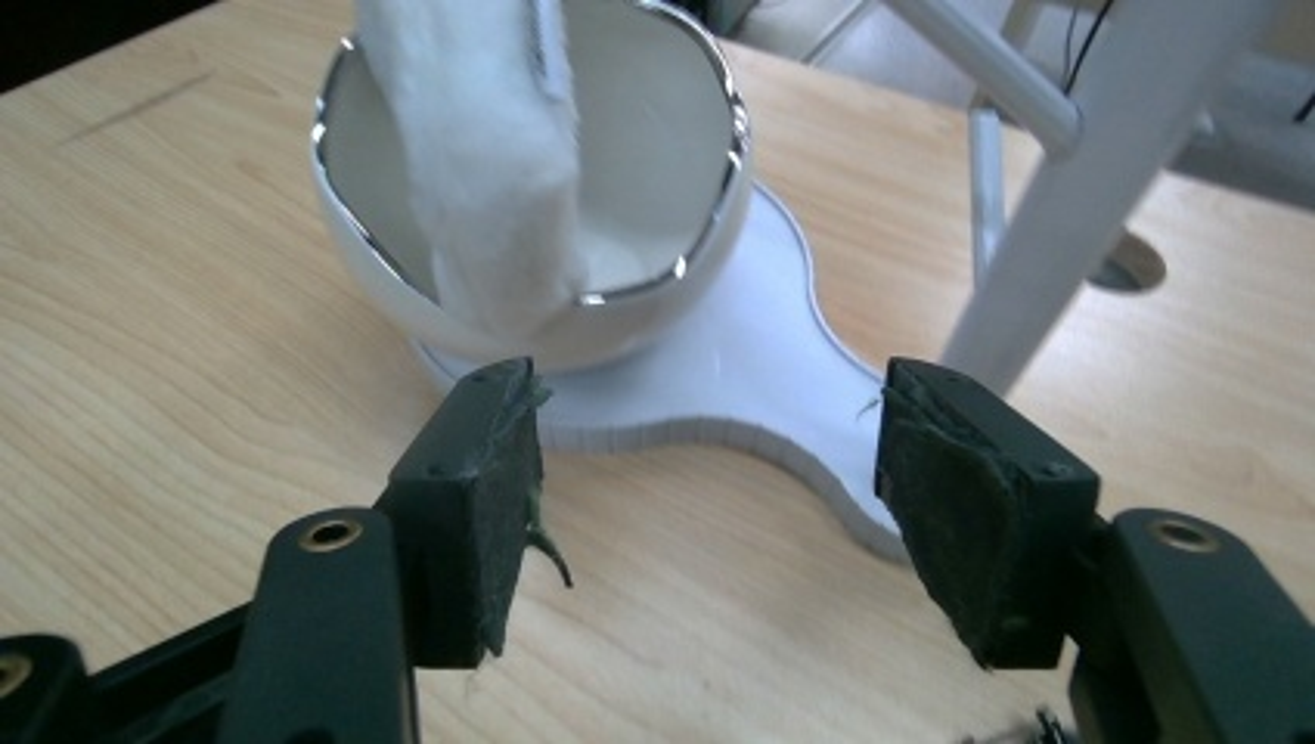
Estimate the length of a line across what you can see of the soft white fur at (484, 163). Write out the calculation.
Real size ≈ 3.2 cm
Edges: (412, 174), (574, 151)
Size in pixels = sqrt((574 - 412)^2 + (174 - 151)^2) = 164 px
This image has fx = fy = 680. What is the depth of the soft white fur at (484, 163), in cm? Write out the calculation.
Depth = focal length * real size / size in pixels = 680 * 3.2 / 164 = 13.3 cm
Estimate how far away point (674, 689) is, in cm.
18.9
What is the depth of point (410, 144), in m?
0.13
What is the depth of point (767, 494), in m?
0.23
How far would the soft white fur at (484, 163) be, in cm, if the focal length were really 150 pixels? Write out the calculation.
Depth = focal length * real size / size in pixels = 150 * 3.2 / 164 = 2.9 cm
